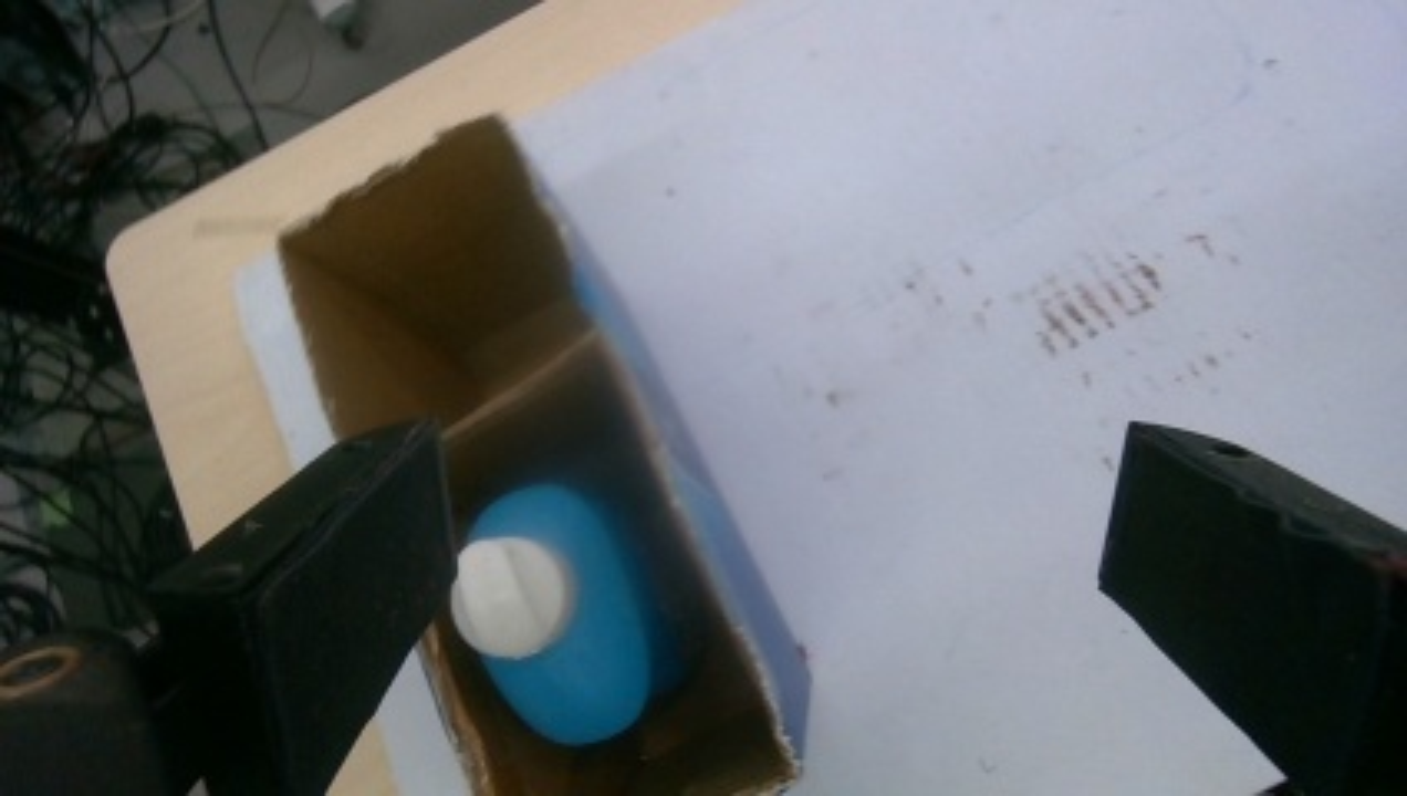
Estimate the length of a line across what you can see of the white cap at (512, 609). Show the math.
Physical size ≈ 3.5 cm
Endpoints: (512, 538), (512, 658)
Size in the image = 658 - 538 = 120 px
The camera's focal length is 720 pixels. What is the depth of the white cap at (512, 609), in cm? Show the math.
Depth = focal length * physical size / size in the image = 720 * 3.5 / 120 = 21.0 cm
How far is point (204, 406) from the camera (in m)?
0.449
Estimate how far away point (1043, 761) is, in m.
0.343
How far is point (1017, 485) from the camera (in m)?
0.369
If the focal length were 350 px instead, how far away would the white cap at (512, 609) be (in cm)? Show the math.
Depth = focal length * physical size / size in the image = 350 * 3.5 / 120 = 10.2 cm
